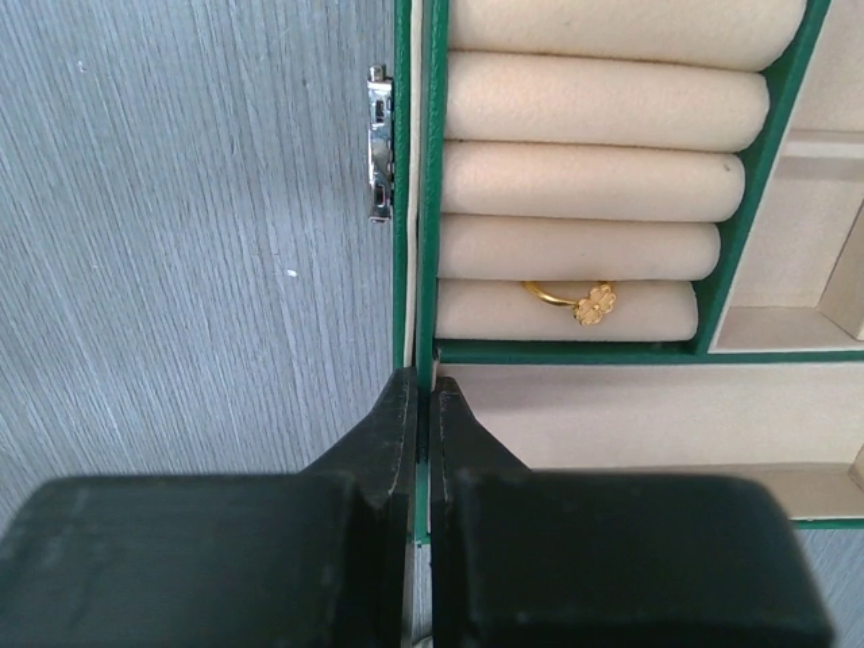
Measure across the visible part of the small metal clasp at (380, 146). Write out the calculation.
Physical size ≈ 3.7 cm
Opposite edges: (380, 65), (380, 222)
Size in the image = 222 - 65 = 157 px
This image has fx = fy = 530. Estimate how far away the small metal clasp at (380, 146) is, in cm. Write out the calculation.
Distance from the camera = focal length · physical size / size in the image = 530 · 3.7 / 157 = 12.5 cm
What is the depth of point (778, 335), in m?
0.168
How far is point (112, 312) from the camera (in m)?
0.206
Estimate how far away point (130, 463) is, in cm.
24.8
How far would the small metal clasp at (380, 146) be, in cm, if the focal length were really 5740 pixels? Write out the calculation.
Distance from the camera = focal length · physical size / size in the image = 5740 · 3.7 / 157 = 135.3 cm
